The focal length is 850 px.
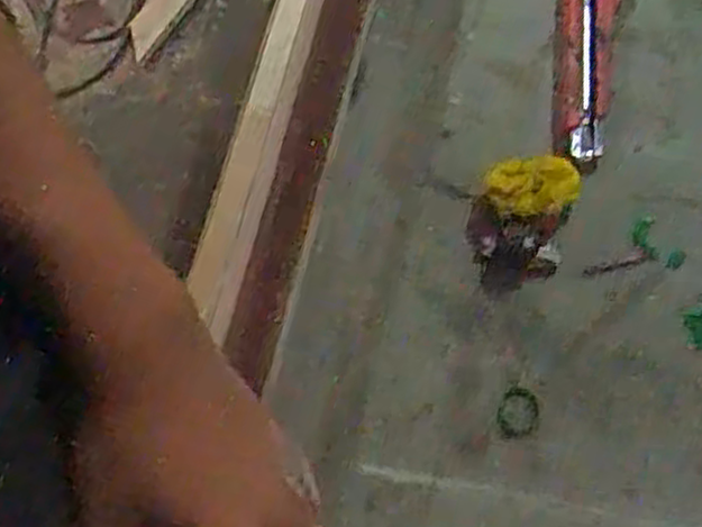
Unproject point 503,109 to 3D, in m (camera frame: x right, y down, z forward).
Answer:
(0.089, -0.090, 0.495)

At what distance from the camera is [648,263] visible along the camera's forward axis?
0.447 metres

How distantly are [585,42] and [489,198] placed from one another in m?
0.123

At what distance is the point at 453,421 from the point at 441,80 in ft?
0.705

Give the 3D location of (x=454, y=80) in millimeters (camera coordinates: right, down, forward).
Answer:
(63, -111, 517)

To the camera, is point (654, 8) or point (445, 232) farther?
point (654, 8)

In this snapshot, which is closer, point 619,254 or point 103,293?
point 103,293

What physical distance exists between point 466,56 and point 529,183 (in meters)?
0.115

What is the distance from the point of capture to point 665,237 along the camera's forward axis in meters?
0.451

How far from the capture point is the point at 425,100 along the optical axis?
50.8 centimetres

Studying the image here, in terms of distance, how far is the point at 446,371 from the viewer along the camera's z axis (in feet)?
1.417

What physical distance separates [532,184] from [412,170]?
0.074 m

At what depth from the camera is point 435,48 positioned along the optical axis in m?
0.532

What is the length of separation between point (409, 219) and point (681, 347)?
15.8 centimetres

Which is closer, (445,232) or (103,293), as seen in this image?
(103,293)

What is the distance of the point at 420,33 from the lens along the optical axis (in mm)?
542

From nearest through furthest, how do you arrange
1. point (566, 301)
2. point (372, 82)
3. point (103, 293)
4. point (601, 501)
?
point (103, 293)
point (601, 501)
point (566, 301)
point (372, 82)

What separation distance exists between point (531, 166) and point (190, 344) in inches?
8.40

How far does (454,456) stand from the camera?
41.6 centimetres

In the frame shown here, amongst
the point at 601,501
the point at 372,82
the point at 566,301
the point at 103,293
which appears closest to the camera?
the point at 103,293

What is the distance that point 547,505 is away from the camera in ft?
1.320

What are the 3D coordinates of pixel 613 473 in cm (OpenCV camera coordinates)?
(12.8, 10.2, 40.5)

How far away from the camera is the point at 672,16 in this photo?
20.26 inches
